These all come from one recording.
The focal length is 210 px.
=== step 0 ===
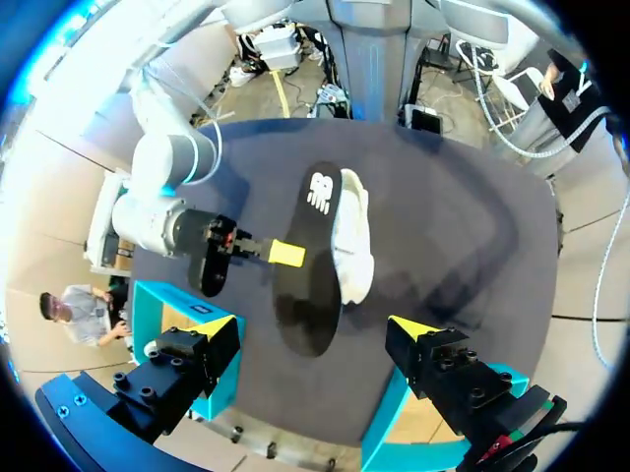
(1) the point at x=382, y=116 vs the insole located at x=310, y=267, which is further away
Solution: The point at x=382, y=116.
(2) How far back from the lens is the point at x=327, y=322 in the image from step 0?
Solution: 9.3 inches.
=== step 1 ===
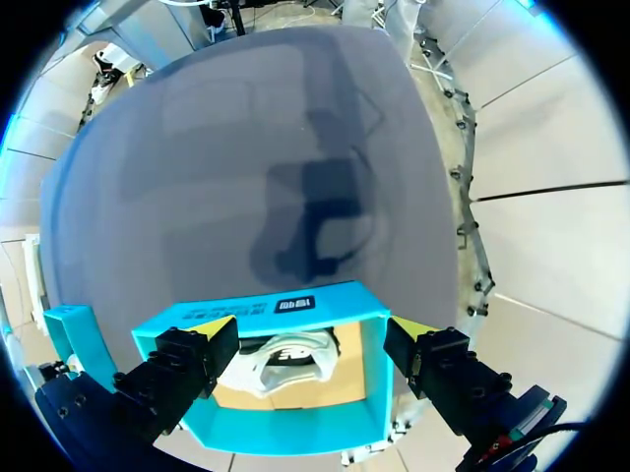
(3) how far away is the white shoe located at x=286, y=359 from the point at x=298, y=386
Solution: 4.7 inches.
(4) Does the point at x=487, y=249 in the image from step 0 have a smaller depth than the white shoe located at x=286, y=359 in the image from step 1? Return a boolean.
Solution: False
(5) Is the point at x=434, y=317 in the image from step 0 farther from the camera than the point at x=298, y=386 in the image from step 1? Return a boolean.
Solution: True
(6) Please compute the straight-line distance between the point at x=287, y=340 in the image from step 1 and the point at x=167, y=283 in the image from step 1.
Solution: 10.8 inches.
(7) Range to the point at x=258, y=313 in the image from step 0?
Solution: 20.2 inches.
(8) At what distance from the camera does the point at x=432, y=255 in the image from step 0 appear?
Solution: 17.7 inches.
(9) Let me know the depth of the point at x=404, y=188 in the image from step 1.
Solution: 14.0 inches.
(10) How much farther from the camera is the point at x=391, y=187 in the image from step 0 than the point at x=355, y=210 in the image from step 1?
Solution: 5.9 inches.
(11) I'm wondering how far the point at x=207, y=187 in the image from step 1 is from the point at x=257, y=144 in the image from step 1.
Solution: 4.7 inches.
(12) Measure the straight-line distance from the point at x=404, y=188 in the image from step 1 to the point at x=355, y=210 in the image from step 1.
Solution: 4.2 inches.
